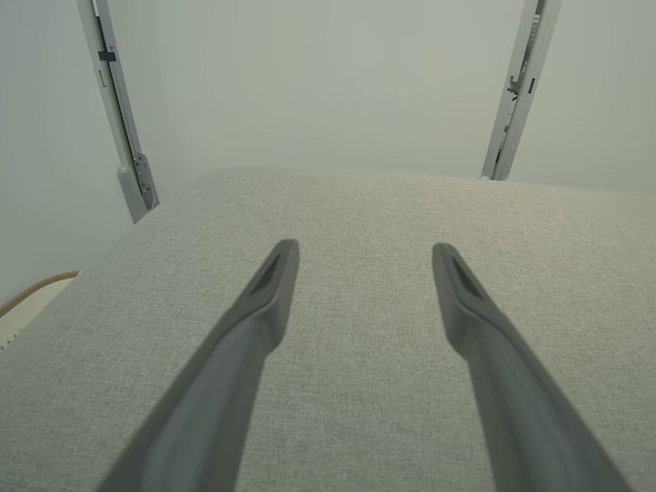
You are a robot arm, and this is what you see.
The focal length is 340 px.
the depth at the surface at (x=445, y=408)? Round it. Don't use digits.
twenty-two centimetres

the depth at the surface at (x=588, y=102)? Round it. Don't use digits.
seventy-six centimetres

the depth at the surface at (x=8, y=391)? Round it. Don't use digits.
twenty-four centimetres

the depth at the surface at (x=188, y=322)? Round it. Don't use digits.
twenty-eight centimetres

